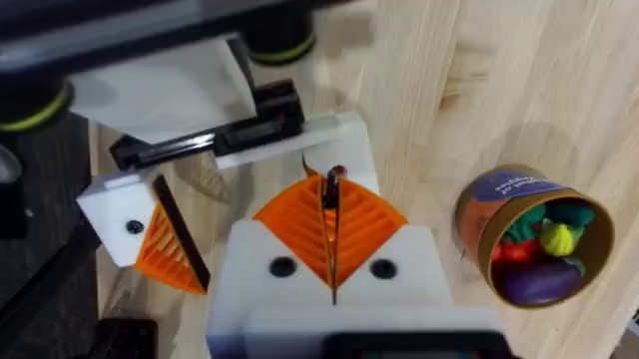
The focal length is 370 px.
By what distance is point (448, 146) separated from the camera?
420mm

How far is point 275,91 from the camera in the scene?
0.206m

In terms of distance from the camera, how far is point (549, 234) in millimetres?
372

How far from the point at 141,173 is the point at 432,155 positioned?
0.312 metres

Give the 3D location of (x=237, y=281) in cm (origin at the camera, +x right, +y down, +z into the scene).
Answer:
(-3.2, 3.9, 13.3)

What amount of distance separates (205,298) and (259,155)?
32.5cm

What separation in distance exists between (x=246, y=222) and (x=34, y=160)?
51.72 inches

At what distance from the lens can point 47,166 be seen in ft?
3.792

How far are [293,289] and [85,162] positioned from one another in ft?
4.221

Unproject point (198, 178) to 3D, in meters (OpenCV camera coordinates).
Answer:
(-0.138, 0.004, 0.400)

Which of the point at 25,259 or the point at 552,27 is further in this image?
the point at 25,259

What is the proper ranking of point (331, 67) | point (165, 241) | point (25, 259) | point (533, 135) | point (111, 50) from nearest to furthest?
1. point (111, 50)
2. point (165, 241)
3. point (331, 67)
4. point (533, 135)
5. point (25, 259)

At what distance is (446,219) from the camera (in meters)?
0.457

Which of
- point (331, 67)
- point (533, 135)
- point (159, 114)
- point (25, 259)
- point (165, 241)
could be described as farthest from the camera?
point (25, 259)

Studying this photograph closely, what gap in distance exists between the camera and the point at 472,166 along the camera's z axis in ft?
1.422

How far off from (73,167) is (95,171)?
3.161 ft

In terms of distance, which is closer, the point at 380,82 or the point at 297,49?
the point at 297,49

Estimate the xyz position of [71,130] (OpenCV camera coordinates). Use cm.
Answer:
(-77.8, -13.6, 112.3)

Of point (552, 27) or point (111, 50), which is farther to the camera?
point (552, 27)

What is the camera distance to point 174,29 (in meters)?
0.075

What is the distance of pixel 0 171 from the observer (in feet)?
3.509

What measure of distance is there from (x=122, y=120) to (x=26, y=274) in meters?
1.537

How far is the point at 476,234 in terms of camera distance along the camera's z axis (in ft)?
1.282
